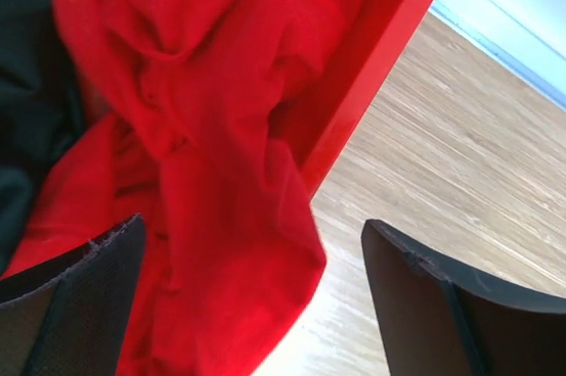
Input: What is the depth value of the red cloth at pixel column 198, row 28?
Output: 16 cm
Input: lateral offset of the red cloth from the gripper fingers?
Output: Left by 2 cm
